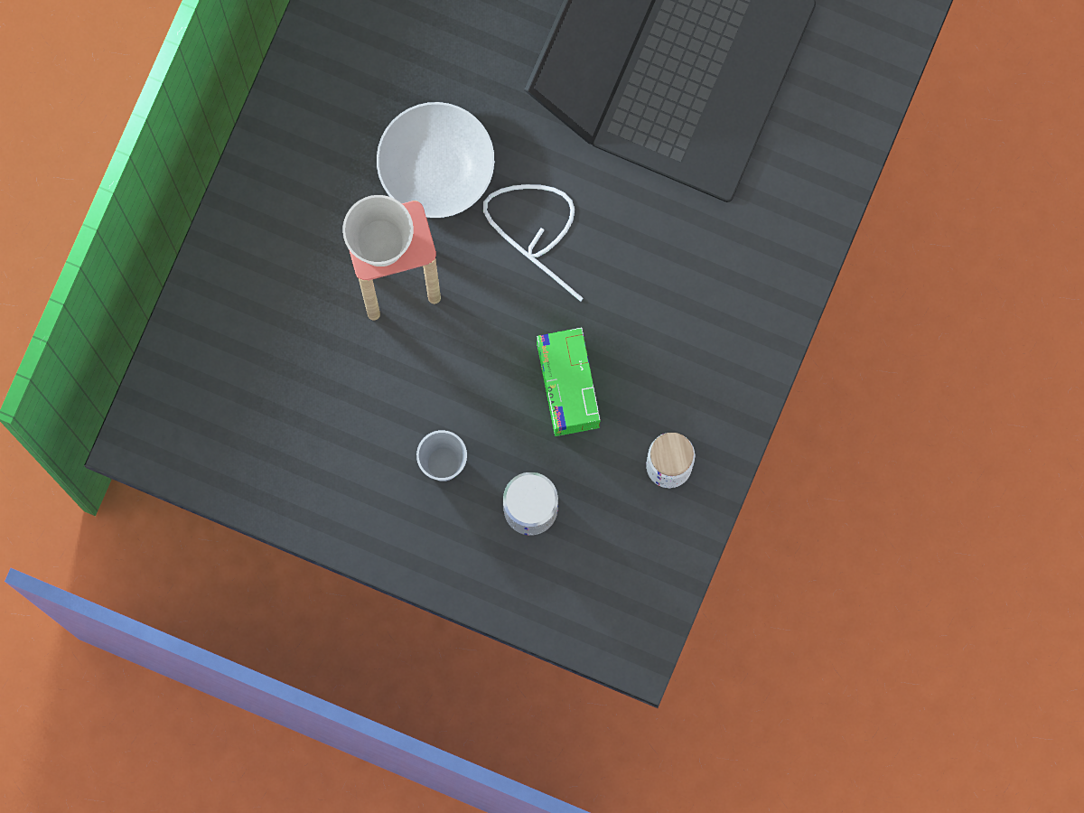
At what distance from the camera does the surface at 446,198 appear? In metres, please. Number only. Answer: 5.59
What's the depth of the box seen at 568,381 in this frame? In metres, please. Number only. Answer: 5.48
what depth is the surface at 90,446 at
In metres, please. Number only. Answer: 5.95
What's the depth to the can seen at 530,503? In metres, please. Number only. Answer: 5.43
Please report the distance between the lens and the jar seen at 670,460. In metres, please. Number only. Answer: 5.42
Can you tell how far the cup seen at 442,455 is from the camera? In metres, please. Number only. Answer: 5.54
If you measured straight from the box seen at 568,381 to the surface at 446,198 with a ruler, what would you get? In metres, please. Number only. Answer: 0.32
The jar seen at 670,460 from the can seen at 530,503, distance? In metres, please. Number only. Answer: 0.20
